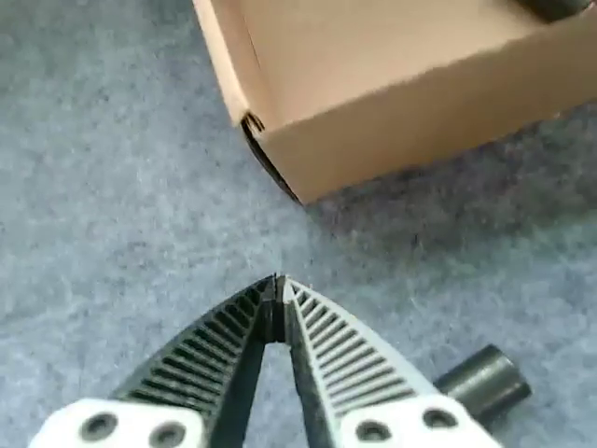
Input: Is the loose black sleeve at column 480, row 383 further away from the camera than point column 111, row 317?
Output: No
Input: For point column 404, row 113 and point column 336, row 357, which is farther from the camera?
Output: Point column 404, row 113
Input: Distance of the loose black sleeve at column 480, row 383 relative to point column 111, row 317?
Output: 14.4 centimeters
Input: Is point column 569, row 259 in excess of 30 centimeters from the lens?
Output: No
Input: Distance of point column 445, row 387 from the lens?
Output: 13.0 centimeters
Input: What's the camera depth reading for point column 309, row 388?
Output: 9.5 centimeters
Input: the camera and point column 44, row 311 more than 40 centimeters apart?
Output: No
